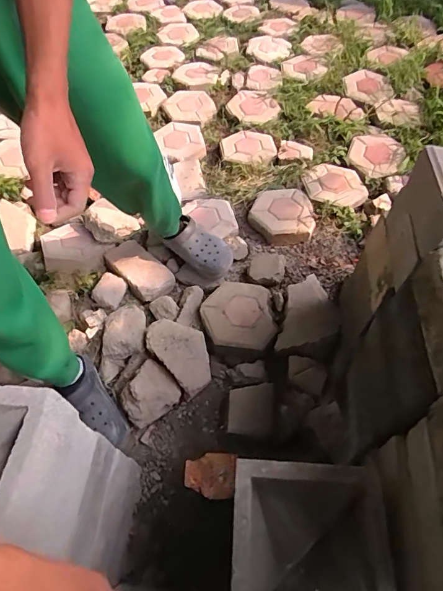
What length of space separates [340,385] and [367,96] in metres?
1.16

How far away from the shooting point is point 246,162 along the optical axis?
4.473 ft

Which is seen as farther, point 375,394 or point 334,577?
point 375,394

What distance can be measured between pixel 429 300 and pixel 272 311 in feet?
1.71

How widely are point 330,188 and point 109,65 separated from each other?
0.86m

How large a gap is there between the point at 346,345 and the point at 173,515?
20.78 inches

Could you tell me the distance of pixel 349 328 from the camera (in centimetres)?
102.1

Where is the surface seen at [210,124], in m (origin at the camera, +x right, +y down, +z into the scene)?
(-0.043, -0.660, 1.501)

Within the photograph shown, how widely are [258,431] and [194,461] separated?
0.511ft

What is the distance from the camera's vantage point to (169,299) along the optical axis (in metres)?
1.08

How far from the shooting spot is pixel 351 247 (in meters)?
1.20

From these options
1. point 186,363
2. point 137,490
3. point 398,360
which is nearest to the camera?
point 398,360

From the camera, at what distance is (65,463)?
1.706 ft

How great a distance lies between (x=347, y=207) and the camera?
4.069 feet

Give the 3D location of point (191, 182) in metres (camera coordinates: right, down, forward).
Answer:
(-0.102, -0.383, 1.325)

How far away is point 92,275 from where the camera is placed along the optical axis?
114.7cm

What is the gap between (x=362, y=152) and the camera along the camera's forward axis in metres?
1.39

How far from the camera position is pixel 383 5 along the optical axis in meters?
1.76

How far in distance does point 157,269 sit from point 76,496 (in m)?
0.66

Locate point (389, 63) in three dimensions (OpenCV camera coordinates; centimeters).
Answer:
(68.0, -94.2, 157.0)

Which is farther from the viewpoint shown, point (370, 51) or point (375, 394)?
point (370, 51)

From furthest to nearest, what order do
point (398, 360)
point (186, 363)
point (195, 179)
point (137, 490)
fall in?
point (195, 179), point (186, 363), point (137, 490), point (398, 360)

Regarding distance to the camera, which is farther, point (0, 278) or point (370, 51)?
point (370, 51)
